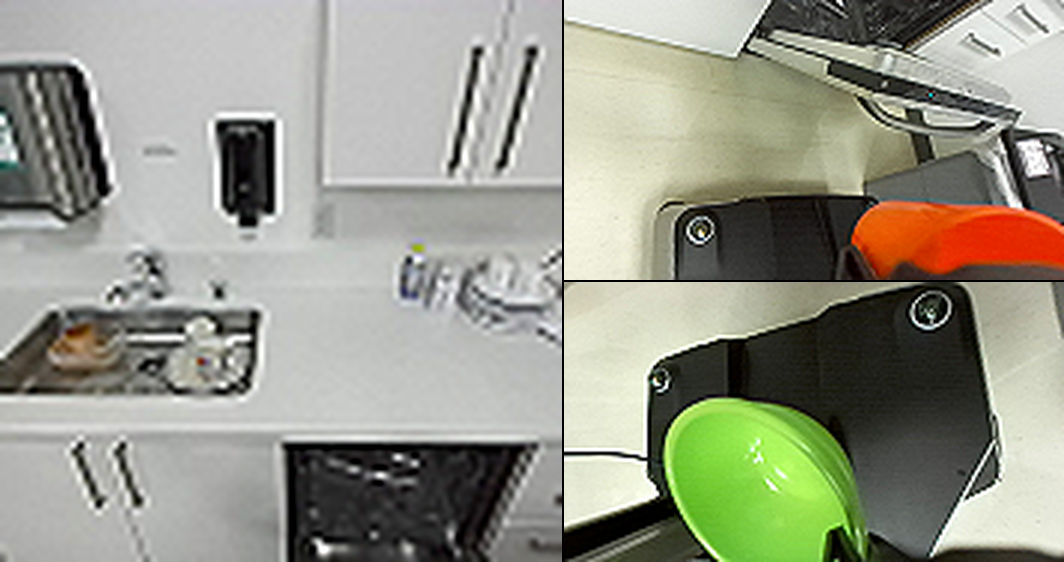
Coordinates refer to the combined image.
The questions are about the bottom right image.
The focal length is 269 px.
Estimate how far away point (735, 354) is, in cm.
54.6
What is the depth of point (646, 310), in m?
0.991
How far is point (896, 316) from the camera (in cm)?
40.4
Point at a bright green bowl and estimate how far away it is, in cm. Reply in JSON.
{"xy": [749, 483], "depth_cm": 18.4}
